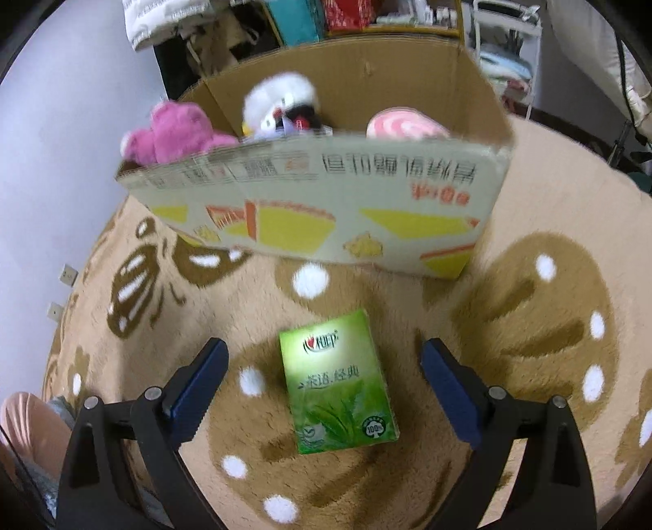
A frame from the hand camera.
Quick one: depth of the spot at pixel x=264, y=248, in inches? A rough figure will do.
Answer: It's 7 inches away.
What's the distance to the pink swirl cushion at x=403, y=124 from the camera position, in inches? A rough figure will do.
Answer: Roughly 6 inches from the viewpoint.
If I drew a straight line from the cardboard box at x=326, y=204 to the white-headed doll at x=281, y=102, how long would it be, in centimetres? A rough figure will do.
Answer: My estimate is 10 centimetres.
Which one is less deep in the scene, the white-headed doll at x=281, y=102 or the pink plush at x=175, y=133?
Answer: Going with the pink plush.
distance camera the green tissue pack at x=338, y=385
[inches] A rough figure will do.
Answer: Around 5 inches.
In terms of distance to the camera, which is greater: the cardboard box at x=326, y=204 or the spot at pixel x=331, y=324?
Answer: Probably the spot at pixel x=331, y=324.
